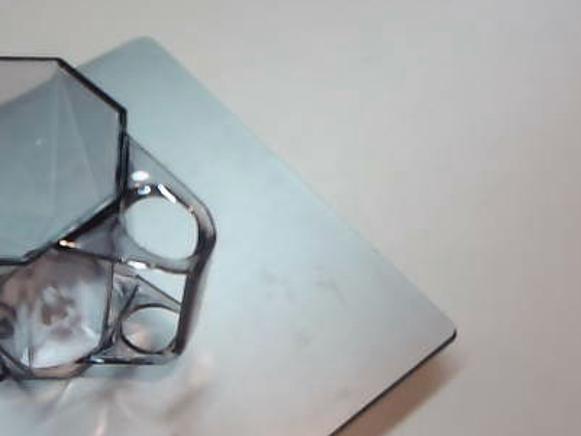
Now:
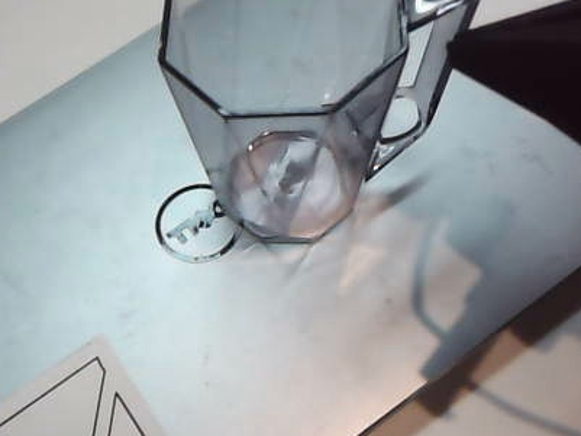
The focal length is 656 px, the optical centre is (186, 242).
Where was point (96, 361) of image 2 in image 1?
out of view
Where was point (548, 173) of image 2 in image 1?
[341, 302]
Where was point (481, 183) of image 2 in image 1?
[277, 310]
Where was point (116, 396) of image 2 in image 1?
out of view
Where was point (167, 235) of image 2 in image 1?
out of view
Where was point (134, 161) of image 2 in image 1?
out of view
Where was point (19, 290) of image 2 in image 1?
out of view
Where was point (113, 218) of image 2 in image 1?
out of view
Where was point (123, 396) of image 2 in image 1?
out of view
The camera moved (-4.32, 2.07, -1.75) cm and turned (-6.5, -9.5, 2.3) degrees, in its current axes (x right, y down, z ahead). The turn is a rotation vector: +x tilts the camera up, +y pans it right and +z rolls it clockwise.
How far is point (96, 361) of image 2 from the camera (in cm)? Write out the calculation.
Same point in image 1: out of view, so can't triangulate
Depth by eye ≈ 27.8 cm
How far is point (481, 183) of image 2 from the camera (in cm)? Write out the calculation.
Same point in image 1: (277, 310)
Lens distortion: small
Corrected for the turn = (277, 310) rotated by (6.5, 9.5, -2.3) degrees = (392, 230)
Disparity in x = 392 - 481 = -89 px
Pixels from centre = 392 - 186 = 206 px
Depth = (focal length · move right - pixels from centre · move ahead) / disparity = (656 · (-4.32) - 206 · (-1.75)) / (-89) = (-2833.92 - (-360.5)) / (-89) = -2473.42 / (-89) = 27.8 cm
